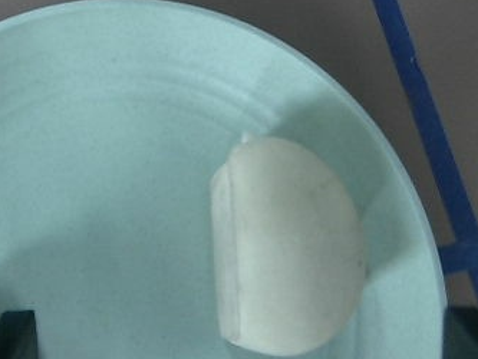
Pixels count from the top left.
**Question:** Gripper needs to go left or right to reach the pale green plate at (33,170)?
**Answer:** left

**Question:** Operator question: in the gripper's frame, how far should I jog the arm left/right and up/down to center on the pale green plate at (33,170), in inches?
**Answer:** 2.5 to the left / 0.8 up

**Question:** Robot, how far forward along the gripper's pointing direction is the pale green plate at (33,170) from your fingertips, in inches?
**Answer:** 2.8

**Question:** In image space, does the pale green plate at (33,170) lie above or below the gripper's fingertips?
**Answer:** above

